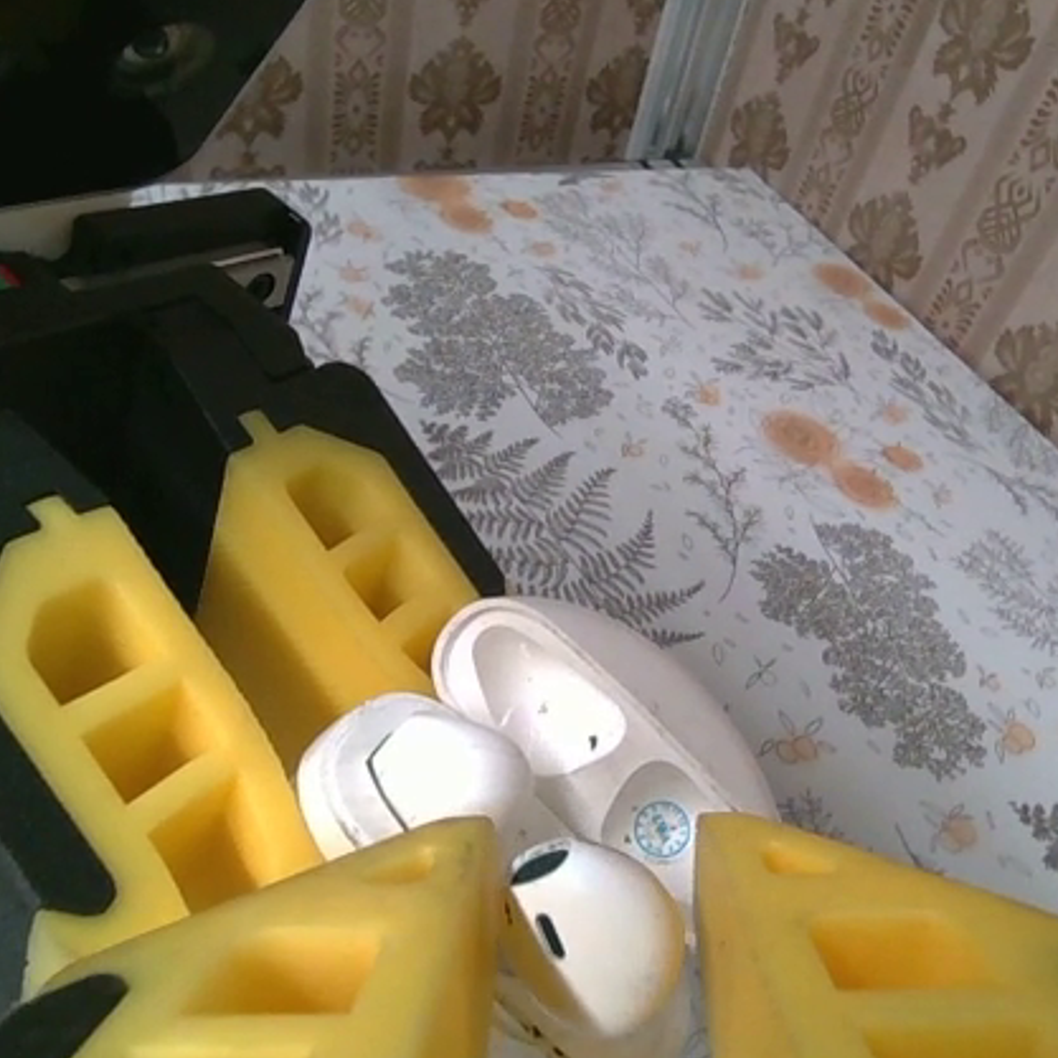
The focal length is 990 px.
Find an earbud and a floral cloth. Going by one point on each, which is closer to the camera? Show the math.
Earbud: pixel (597, 932), depth ≈ 9.1 cm
Floral cloth: pixel (698, 435), depth ≈ 49.0 cm
Comparison: 9.1 < 49.0
Closer: earbud
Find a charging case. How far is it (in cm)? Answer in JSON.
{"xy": [633, 747], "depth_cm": 10.5}
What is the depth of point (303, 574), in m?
0.114
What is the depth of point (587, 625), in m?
0.107
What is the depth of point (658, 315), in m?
0.562
